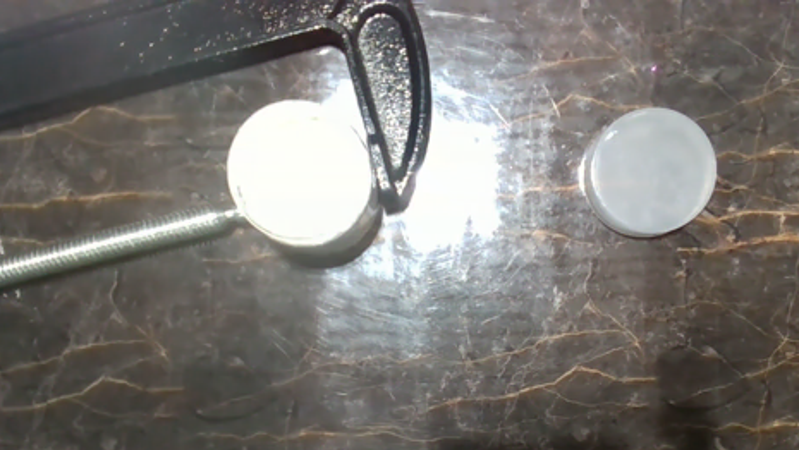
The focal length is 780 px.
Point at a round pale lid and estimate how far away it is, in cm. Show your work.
Position in the image: (303, 188)
Edge pixels: (302, 102), (302, 249)
Apparent span = 249 - 102 = 147 px
Physical span ≈ 6.6 cm
Depth = focal length * physical span / apparent span = 780 * 6.6 / 147 = 35.0 cm
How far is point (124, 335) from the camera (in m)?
0.42
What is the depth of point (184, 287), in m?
0.42
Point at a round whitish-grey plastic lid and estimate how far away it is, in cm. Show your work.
Position in the image: (650, 162)
Edge pixels: (590, 202), (708, 143)
Apparent span = sqrt((708 - 590)^2 + (202 - 143)^2) = 132 px
Physical span ≈ 6.7 cm
Depth = focal length * physical span / apparent span = 780 * 6.7 / 132 = 39.6 cm
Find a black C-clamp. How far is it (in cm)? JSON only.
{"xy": [131, 48], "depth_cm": 41.1}
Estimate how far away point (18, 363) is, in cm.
42.4
